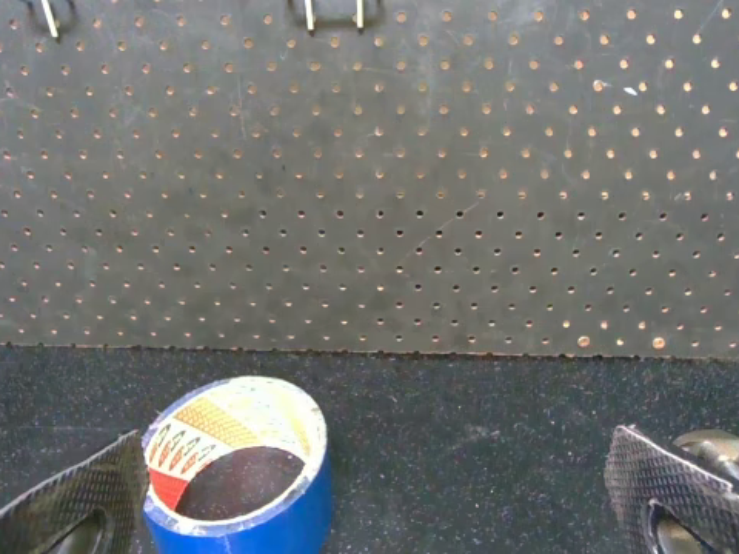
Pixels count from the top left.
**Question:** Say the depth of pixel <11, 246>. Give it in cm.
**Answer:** Its depth is about 36.5 centimetres.

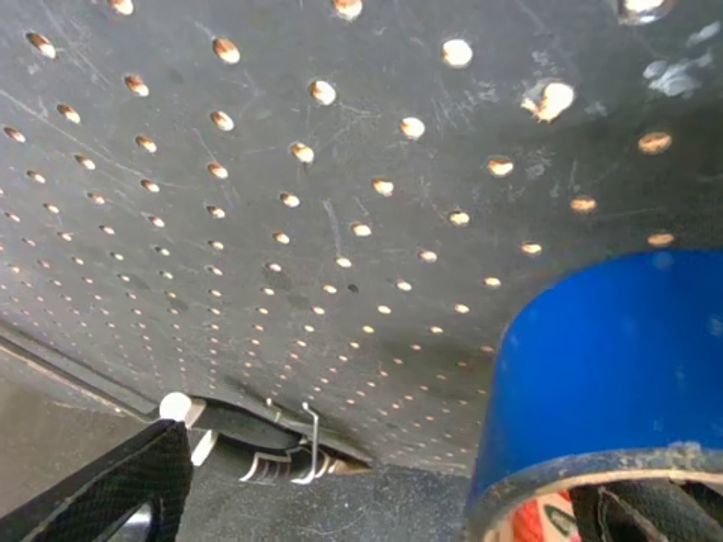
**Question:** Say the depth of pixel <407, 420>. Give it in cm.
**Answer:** Its depth is about 24.9 centimetres.

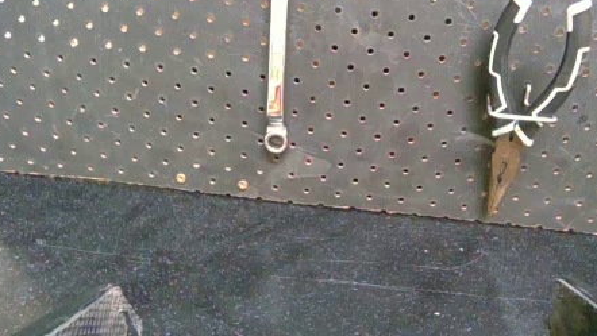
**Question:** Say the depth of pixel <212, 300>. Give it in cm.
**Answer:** Its depth is about 28.4 centimetres.

